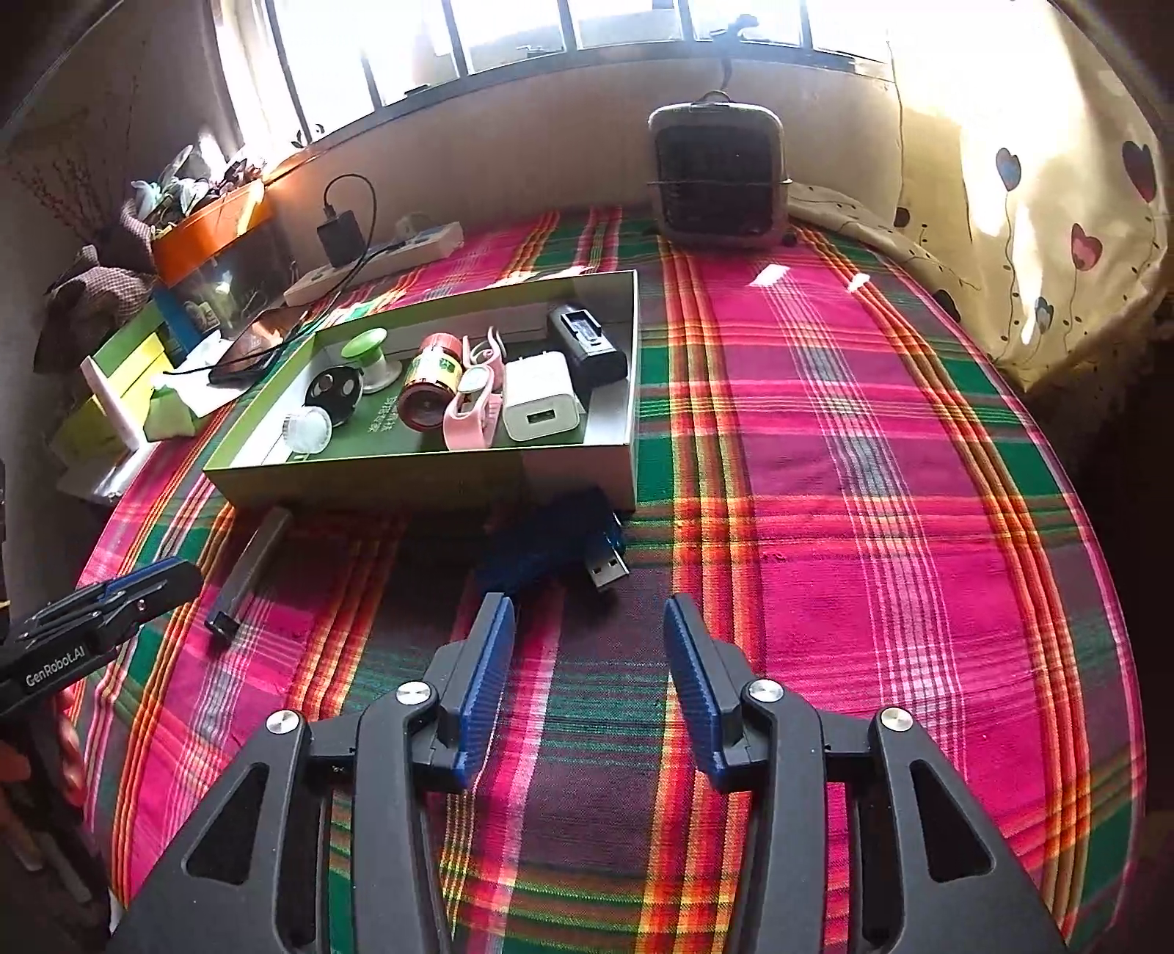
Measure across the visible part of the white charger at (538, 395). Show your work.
True size ≈ 3.2 cm
Edge pixels: (502, 405), (572, 387)
Apparent size = √((572 - 502)² + (405 - 387)²) = 72 px
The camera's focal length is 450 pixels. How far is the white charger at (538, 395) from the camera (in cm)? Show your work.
Distance from the camera = focal length · true size / apparent size = 450 · 3.2 / 72 = 20.0 cm
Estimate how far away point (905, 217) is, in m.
0.357
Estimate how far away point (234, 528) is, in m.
0.212
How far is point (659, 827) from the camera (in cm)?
10.0
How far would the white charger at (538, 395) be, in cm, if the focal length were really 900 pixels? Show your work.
Distance from the camera = focal length · true size / apparent size = 900 · 3.2 / 72 = 40.0 cm
